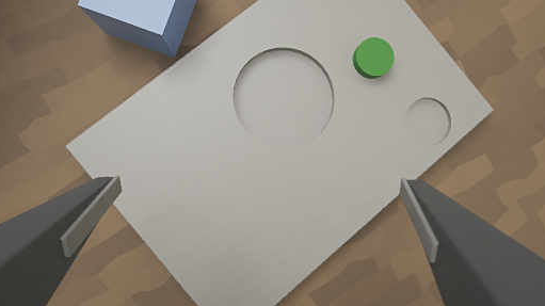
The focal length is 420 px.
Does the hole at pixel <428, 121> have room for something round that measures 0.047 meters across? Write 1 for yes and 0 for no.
0

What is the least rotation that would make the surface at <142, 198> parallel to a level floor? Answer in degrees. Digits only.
0

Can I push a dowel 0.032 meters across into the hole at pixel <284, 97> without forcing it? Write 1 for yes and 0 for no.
1

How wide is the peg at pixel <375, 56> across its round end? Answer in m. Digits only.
0.019

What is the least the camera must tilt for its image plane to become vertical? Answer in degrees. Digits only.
85

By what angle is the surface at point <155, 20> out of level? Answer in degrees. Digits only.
0

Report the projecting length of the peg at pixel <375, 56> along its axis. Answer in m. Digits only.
0.007

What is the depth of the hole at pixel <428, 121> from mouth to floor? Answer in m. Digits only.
0.003

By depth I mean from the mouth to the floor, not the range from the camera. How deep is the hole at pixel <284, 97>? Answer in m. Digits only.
0.005

